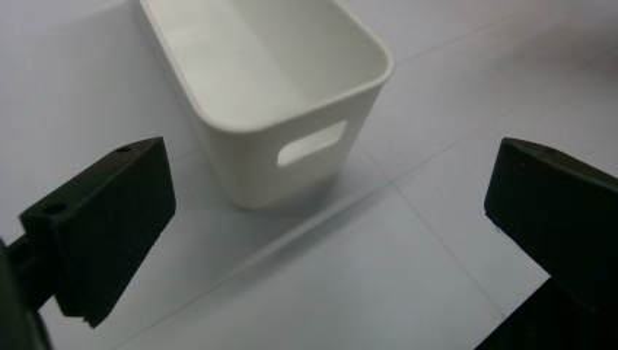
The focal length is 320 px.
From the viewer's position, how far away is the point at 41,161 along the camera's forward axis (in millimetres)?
209

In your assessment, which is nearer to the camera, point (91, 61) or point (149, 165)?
point (149, 165)

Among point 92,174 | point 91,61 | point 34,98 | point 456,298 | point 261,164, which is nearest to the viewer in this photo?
point 92,174

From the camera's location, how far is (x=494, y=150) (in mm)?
251

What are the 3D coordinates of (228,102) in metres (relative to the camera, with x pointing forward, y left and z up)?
(0.248, 0.062, 0.056)

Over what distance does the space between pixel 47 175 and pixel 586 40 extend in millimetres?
511

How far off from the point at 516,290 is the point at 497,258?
2.1 centimetres

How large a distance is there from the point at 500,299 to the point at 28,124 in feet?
1.10

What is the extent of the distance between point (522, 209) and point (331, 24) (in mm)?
148

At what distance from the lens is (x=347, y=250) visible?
19.8cm

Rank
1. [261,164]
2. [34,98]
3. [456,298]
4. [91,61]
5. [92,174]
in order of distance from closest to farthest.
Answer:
[92,174], [261,164], [456,298], [34,98], [91,61]

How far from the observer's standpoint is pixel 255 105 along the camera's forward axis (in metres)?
0.25

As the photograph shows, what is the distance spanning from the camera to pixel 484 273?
199 mm

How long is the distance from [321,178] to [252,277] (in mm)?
77

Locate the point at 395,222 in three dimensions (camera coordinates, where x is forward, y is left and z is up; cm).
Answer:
(21.1, -5.9, -3.2)

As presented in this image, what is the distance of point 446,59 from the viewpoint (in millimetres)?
302

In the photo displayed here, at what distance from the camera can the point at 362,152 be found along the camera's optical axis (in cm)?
23.7

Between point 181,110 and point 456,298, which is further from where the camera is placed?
point 181,110

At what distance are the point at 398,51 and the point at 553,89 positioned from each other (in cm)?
14.9

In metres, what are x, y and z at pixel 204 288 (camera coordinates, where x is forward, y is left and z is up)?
(0.178, 0.058, -0.064)

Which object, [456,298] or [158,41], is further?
[456,298]

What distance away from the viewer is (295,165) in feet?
0.56

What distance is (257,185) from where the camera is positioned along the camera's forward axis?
17.2 cm
